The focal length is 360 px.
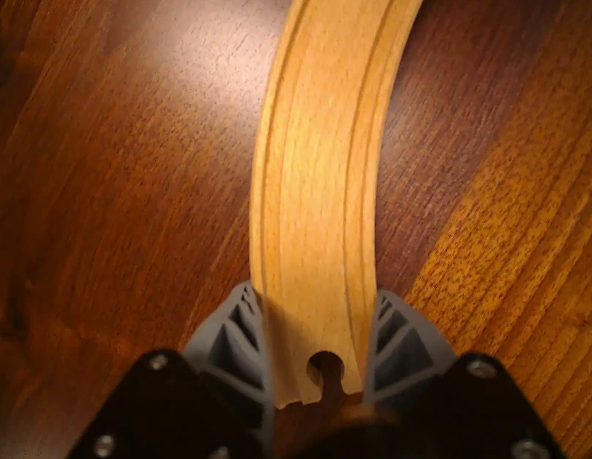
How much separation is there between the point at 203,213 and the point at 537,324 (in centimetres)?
12.8

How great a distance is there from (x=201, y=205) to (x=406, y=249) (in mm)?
74

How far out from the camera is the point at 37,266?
13.7 cm

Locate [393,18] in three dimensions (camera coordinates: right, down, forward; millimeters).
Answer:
(32, -69, 107)

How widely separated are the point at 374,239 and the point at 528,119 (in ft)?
0.231

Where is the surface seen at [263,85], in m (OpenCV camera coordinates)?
(-0.012, -0.051, 0.122)

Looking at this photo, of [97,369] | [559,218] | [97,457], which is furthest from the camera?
[97,369]

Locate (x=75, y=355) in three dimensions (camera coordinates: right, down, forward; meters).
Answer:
(-0.089, 0.051, 0.138)

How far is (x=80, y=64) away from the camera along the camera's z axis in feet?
0.422

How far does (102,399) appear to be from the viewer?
0.139m

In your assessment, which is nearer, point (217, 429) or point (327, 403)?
point (217, 429)

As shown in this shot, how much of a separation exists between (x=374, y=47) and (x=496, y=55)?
0.047 metres

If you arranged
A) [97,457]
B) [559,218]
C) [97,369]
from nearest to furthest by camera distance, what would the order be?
[97,457], [559,218], [97,369]

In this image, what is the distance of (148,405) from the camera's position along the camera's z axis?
0.070m

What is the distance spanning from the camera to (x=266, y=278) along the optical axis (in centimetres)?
11.9

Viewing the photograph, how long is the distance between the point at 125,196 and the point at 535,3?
0.171 m

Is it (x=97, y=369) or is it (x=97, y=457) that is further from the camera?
(x=97, y=369)

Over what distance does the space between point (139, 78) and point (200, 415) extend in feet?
0.381

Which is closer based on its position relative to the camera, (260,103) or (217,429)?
(217,429)

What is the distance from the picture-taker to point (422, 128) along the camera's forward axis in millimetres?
118

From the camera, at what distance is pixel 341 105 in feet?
0.365

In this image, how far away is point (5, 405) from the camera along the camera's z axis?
0.146 metres

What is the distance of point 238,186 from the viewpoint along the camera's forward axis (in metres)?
0.126
